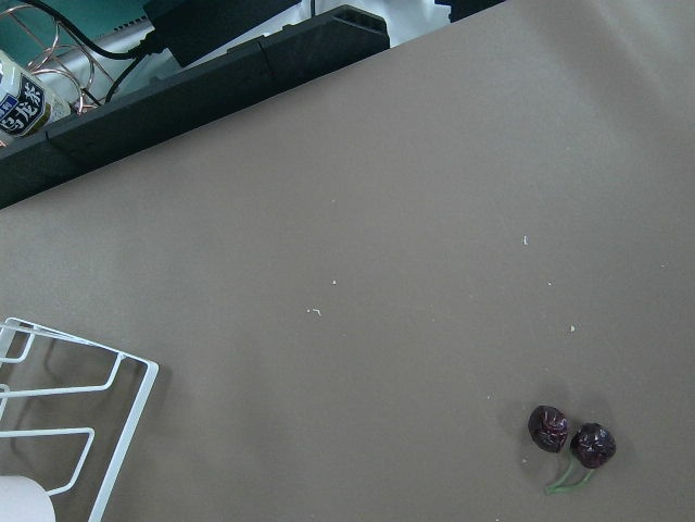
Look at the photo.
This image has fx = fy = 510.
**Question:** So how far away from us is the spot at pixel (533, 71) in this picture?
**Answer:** 418 millimeters

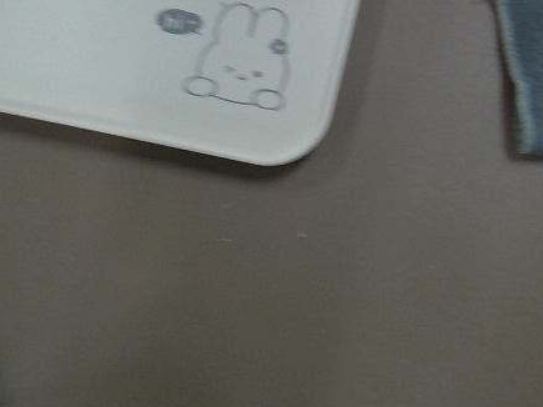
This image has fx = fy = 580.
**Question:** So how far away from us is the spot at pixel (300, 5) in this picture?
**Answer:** 350 millimeters

